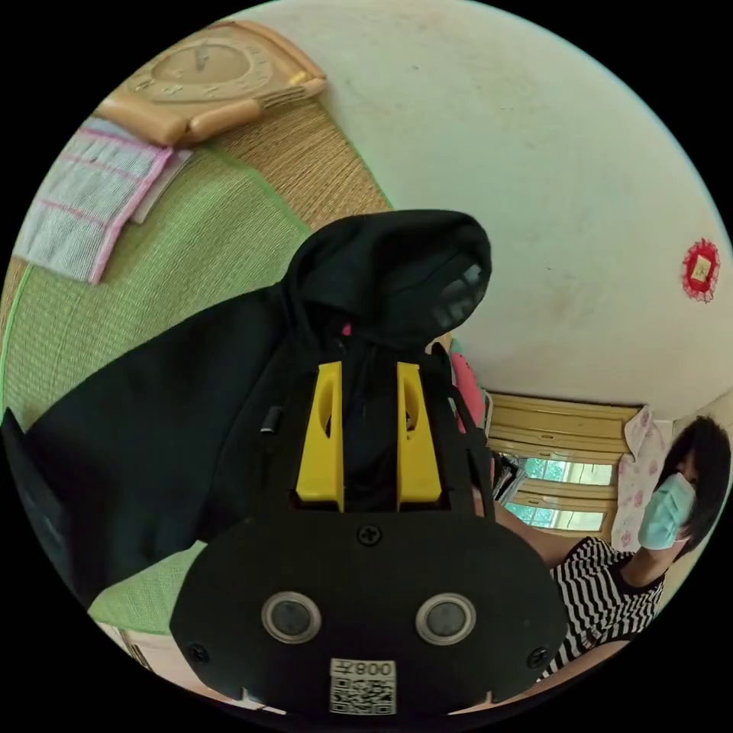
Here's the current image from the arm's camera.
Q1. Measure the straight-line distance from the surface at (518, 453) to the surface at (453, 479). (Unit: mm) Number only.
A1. 1516

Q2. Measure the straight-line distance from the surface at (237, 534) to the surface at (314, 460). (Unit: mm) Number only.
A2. 36

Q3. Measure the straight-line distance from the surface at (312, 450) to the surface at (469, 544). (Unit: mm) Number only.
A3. 61

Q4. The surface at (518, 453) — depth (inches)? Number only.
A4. 45.4

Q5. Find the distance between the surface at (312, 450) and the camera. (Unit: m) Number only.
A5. 0.075

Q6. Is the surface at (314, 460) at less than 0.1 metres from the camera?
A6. Yes

